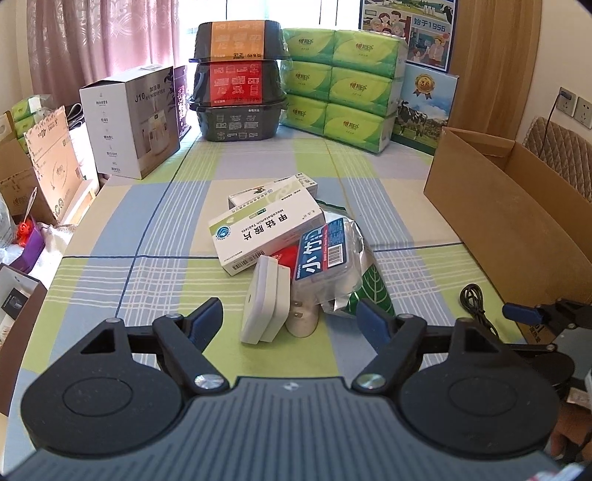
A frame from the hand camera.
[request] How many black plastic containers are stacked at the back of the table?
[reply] There are three black containers in the stack.
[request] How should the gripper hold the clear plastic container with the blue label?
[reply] Gently, by its sides, without crushing it
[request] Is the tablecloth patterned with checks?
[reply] Yes, the tablecloth has a checked pattern.
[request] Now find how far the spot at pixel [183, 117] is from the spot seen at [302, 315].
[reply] 50.4 cm
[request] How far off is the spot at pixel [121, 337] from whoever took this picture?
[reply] 7.2 cm
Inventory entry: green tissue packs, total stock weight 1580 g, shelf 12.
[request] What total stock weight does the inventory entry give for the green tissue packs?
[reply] 1580 g
